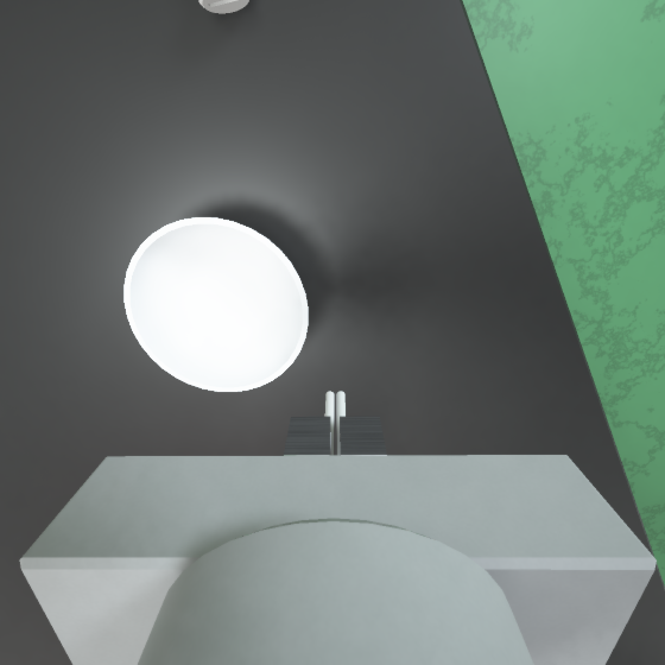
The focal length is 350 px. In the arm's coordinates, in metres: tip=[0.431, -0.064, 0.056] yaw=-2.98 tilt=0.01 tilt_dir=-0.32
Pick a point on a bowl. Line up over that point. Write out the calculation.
Bowl: at (216, 304)
Where the gripper would land: (337, 327)
Gap right in the picture ~ -0.073 m
Gap up in the picture ~ 0.017 m
Picture right, in the arm's axes = (cos(yaw), sin(yaw)) = (cos(-2.98), sin(-2.98)) = (-0.987, -0.161)
Picture up, in the arm's axes = (-sin(yaw), cos(yaw)) = (0.161, -0.987)
Move = gap right * picture right + gap up * picture up = -0.073 * (-0.987, -0.161) + 0.017 * (0.161, -0.987) = (0.075, -0.005) m
Target = tip + move = (0.431, -0.064) + (0.075, -0.005) = (0.506, -0.069) m
Length of the move = sqrt(0.075**2 + (-0.005)**2) = 0.075 m
Lined up already (within 0.02 m)? 0.075 >= 0.02, so no
